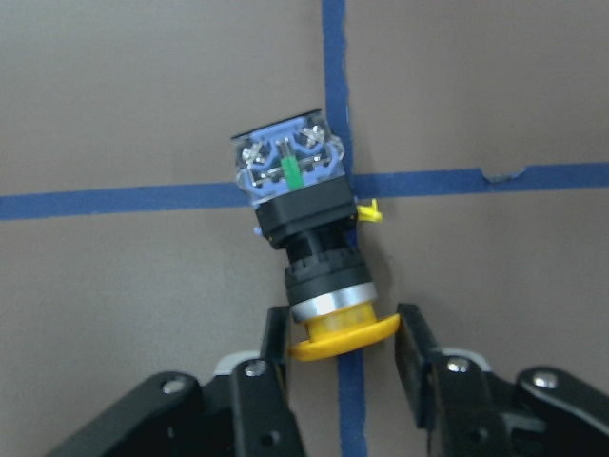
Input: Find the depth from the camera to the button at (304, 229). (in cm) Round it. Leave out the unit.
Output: 14
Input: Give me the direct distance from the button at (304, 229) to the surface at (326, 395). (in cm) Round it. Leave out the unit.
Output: 6
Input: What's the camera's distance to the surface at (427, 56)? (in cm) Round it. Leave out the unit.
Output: 18
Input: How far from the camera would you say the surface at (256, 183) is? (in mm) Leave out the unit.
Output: 146
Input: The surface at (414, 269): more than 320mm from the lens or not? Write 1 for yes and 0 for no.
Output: 0
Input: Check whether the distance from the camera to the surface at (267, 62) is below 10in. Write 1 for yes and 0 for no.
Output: 1
